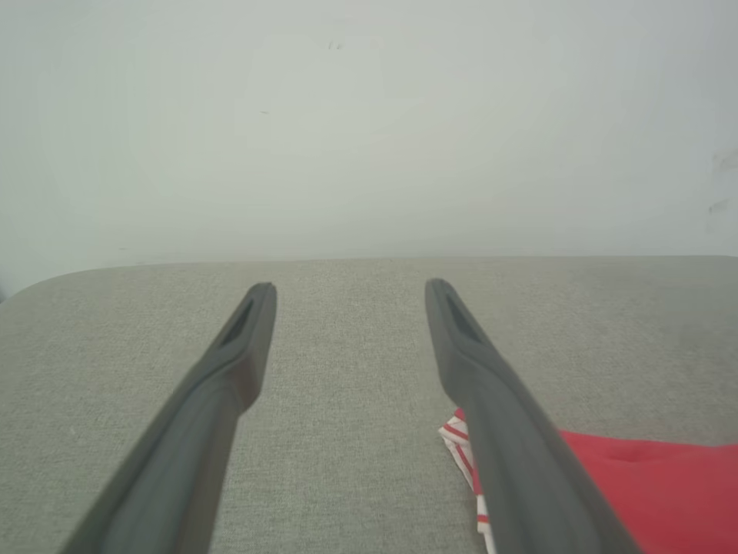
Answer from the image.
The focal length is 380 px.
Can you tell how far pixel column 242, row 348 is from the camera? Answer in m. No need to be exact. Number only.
0.08
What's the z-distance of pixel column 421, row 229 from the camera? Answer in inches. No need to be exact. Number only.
27
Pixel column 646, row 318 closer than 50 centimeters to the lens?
Yes.
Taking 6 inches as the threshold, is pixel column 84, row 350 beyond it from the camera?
Yes.
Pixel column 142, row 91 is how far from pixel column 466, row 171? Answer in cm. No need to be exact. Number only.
52
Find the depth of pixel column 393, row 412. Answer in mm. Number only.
282
